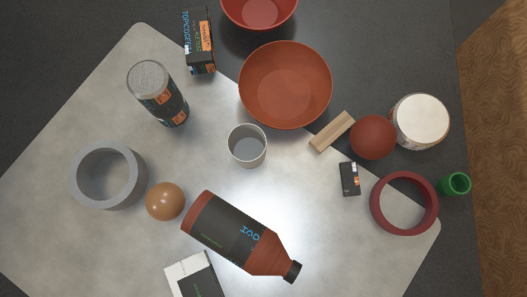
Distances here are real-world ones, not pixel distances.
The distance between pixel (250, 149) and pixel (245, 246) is 156 mm.
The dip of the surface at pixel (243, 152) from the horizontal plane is 0°.
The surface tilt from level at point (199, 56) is 1°.
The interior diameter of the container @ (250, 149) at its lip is 52 mm.
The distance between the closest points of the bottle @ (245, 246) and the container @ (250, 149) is 55 mm.
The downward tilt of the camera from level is 77°.
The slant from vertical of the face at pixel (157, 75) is 90°.
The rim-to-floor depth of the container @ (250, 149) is 67 mm.
